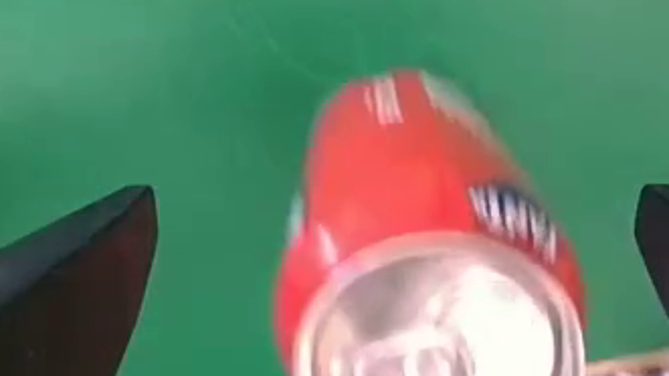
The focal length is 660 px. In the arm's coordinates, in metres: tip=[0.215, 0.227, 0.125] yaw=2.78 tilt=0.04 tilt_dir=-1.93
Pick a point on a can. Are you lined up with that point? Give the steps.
Can: pixel (427, 284)
Spot straight below the gripper: (405, 174)
Error right in the picture ≈ 0.003 m
Error up in the picture ≈ -0.015 m
Picture right, in the arm's axes = (cos(yaw), sin(yaw)) = (cos(2.78), sin(2.78)) = (-0.935, 0.354)
Picture up, in the arm's axes = (-sin(yaw), cos(yaw)) = (-0.354, -0.935)
Move = error right × picture right + error up × picture up = 0.003 × (-0.935, 0.354) + (-0.015) × (-0.354, -0.935) = (0.003, 0.015) m
New position = tip + move = (0.215, 0.227) + (0.003, 0.015) = (0.218, 0.242) m
Distance to move = √(0.003² + 0.015²) = 0.015 m
Lined up (within 0.02 m)? 0.015 < 0.02, so yes
